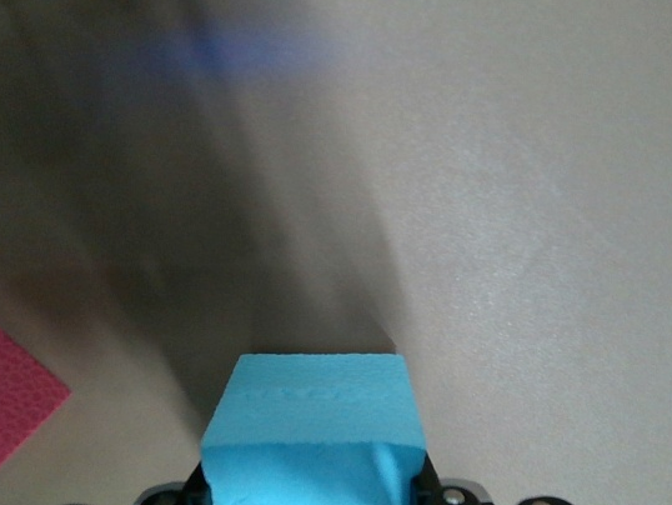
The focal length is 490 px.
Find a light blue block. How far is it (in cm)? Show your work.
Pixel: (314, 451)
Edge pixels: (202, 464), (422, 464)
Size in the image = 422 - 202 = 220 px
Physical size ~ 5.5 cm
Distance from the camera = focal length * physical size / size in the image = 490 * 5.5 / 220 = 12.2 cm
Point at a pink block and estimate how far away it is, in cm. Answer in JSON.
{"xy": [3, 393], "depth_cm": 16.0}
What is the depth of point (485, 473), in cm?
19.6
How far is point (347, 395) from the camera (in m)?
0.145
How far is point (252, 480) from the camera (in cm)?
11.9
